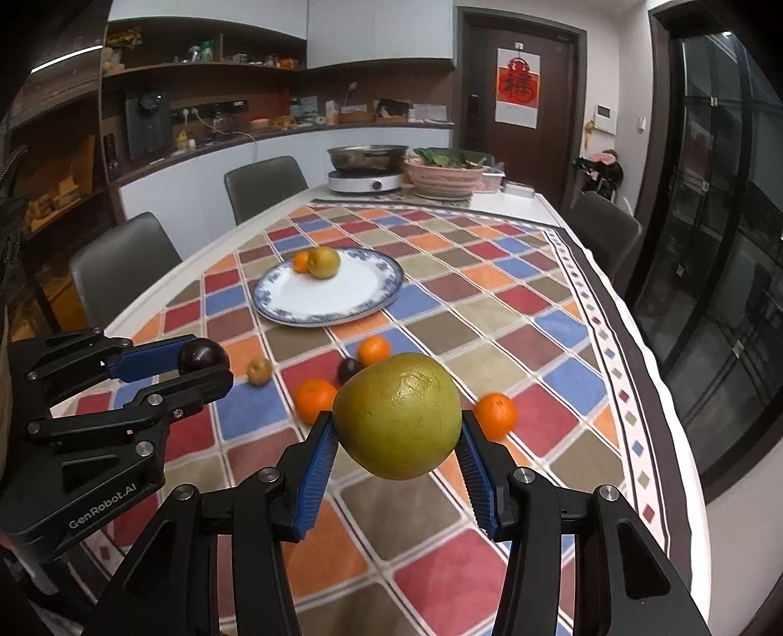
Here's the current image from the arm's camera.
Along the camera's depth axis, the green pear relative to the plate near (x=343, y=299) is closer.
The way the plate near (x=343, y=299) must go, vertically in the frame, to land at the green pear is down.
